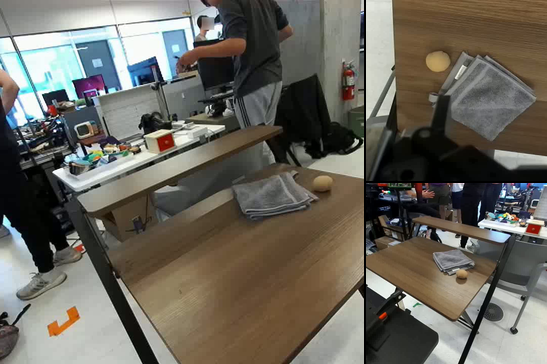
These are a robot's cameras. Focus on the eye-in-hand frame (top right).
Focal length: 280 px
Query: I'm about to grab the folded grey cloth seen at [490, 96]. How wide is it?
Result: Around 6.5 inches
